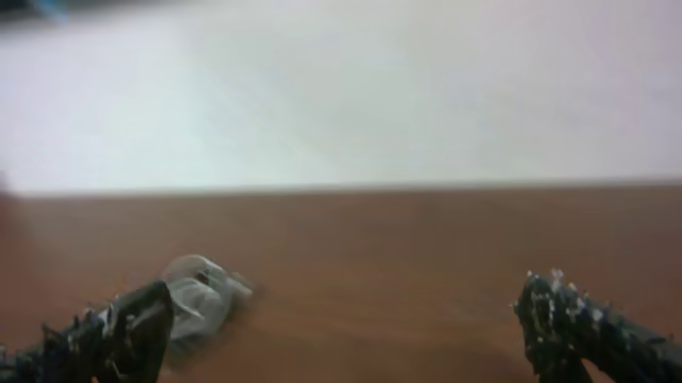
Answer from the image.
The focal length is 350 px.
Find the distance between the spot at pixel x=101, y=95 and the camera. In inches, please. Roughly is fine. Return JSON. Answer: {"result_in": 27}
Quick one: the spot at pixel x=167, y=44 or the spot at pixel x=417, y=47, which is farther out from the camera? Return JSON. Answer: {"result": "spot at pixel x=167, y=44"}
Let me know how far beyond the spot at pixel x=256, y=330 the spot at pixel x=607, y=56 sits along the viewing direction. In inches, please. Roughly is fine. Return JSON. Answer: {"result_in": 5}
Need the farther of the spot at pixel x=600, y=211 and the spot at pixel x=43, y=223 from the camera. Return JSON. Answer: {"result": "spot at pixel x=43, y=223"}
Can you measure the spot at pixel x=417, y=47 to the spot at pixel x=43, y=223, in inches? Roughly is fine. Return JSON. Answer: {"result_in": 31}
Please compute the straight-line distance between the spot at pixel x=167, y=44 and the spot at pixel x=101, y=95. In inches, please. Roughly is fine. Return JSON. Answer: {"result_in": 8}
